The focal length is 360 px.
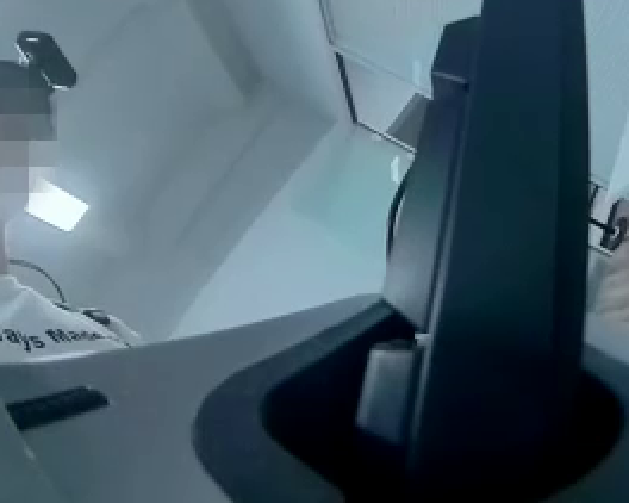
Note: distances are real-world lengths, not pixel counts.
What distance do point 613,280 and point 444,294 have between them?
2.575 metres

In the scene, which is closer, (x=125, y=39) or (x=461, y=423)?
(x=461, y=423)

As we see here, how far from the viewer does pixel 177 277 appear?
304.5cm

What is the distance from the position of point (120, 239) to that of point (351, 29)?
2461 mm

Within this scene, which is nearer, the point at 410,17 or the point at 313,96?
the point at 410,17

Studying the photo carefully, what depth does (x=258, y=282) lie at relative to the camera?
111.22 inches

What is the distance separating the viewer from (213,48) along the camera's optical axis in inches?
96.97

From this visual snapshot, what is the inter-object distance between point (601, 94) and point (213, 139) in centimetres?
288.4

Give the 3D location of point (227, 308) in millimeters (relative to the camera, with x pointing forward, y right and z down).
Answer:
(2885, -638, 426)

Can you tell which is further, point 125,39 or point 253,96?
point 253,96

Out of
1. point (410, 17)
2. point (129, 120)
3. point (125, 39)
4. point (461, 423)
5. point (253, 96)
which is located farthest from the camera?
point (253, 96)

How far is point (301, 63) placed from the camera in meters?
2.253

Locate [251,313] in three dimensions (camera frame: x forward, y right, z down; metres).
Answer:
(2.817, -0.454, 0.446)

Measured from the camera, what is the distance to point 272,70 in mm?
2662

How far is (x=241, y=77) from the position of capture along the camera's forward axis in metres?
2.825

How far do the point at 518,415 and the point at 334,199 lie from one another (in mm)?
2664

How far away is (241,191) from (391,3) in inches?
78.44

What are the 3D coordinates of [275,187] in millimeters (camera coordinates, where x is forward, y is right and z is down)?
(2859, -311, -479)

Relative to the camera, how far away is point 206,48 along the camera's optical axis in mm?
2425

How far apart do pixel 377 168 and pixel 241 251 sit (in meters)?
1.194

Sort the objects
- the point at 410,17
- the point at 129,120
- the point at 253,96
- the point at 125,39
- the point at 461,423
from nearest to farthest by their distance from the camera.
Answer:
the point at 461,423 < the point at 410,17 < the point at 125,39 < the point at 129,120 < the point at 253,96

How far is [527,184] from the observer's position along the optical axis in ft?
0.206

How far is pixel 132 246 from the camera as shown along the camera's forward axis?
3.135m
